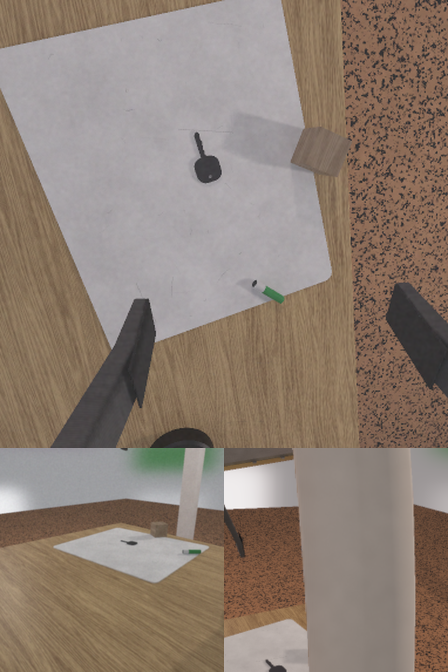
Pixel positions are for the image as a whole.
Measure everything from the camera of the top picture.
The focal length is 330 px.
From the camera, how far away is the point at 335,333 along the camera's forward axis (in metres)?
0.441

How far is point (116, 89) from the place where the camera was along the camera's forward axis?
0.319 meters

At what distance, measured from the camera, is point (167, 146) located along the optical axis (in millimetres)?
340

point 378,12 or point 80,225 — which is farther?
point 378,12

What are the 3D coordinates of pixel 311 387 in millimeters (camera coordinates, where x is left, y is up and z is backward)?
(-122, -228, -454)

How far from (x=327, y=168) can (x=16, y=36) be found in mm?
319

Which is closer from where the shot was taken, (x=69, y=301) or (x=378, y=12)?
(x=69, y=301)

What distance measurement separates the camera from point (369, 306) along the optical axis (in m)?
1.233

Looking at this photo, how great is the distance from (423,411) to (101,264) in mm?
1659

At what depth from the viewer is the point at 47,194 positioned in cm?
32.7

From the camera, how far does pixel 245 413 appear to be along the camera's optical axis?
0.440 m

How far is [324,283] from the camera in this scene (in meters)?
0.420

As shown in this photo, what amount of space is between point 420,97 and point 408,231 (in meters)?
0.463

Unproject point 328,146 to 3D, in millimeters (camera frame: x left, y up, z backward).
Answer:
(-108, 79, -335)

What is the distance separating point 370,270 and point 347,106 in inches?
23.12

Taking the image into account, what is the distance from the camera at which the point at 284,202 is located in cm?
38.1

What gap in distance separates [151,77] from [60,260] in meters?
0.211

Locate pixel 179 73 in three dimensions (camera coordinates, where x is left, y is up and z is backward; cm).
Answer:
(4.5, 15.1, -32.7)

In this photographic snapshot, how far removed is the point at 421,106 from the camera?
109.3 cm

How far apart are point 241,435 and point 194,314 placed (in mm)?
200
